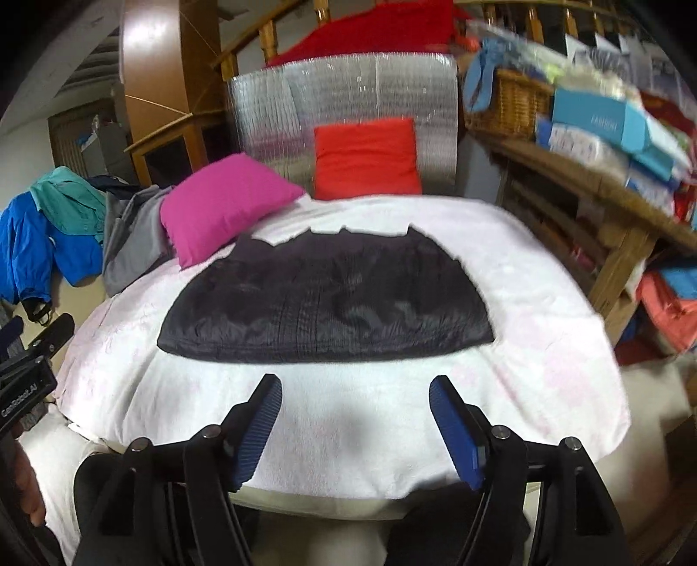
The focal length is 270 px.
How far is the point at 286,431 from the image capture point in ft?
0.984

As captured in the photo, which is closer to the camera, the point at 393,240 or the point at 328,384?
the point at 328,384

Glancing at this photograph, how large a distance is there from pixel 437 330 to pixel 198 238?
60.9 cm

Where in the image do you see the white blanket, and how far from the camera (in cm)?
[370,418], 30.2 cm

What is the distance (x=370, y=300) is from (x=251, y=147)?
1084mm

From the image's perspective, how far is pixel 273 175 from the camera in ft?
2.277

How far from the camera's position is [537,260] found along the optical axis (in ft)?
1.663

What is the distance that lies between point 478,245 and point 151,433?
73.9 cm

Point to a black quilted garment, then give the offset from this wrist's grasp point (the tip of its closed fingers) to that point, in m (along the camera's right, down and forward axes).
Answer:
(327, 301), offset (-0.035, -0.044, 0.235)

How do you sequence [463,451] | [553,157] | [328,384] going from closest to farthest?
[463,451] < [328,384] < [553,157]

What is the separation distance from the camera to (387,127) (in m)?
0.893

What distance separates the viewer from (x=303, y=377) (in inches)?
13.55

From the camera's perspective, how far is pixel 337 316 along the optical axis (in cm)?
34.5

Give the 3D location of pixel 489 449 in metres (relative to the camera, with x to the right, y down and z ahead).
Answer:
(0.041, 0.043, 0.065)

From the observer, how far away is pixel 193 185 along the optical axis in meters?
0.646

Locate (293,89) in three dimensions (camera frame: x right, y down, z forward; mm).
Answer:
(-246, -905, 826)

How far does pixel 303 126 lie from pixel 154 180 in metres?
0.743

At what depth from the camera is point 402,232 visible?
0.622 metres

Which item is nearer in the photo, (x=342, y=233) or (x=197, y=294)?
(x=197, y=294)
